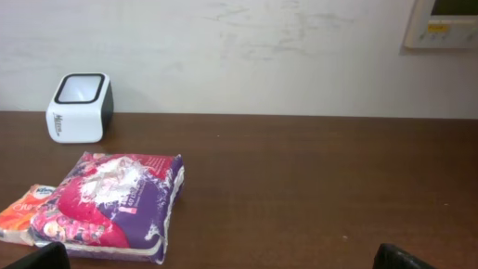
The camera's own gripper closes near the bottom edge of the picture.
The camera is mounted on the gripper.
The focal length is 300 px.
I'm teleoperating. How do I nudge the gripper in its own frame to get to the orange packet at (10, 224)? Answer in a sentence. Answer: Shift 215 mm to the left, 128 mm down and 176 mm forward.
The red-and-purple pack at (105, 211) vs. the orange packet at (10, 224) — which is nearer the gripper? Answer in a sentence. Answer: Pretty sure it's the red-and-purple pack.
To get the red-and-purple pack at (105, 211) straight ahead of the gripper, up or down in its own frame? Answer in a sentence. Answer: Go down.
